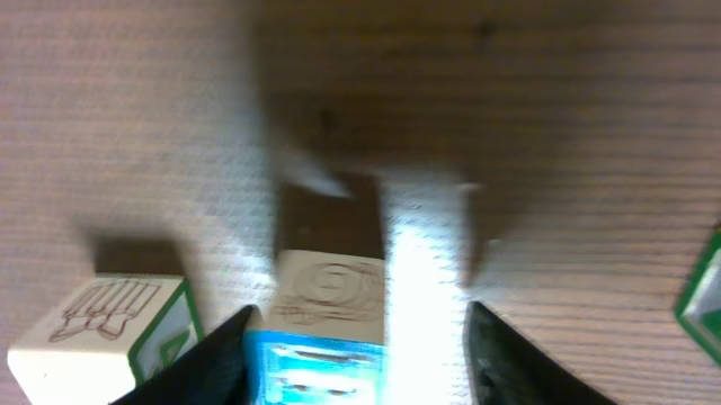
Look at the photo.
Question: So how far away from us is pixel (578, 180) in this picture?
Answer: About 87 millimeters.

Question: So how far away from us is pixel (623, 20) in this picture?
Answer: About 72 millimeters.

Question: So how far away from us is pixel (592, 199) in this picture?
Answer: About 88 millimeters.

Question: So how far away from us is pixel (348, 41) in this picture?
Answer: About 77 millimeters.

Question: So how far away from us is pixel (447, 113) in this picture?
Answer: About 82 millimeters.

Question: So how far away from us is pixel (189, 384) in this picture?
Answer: About 61 millimeters.

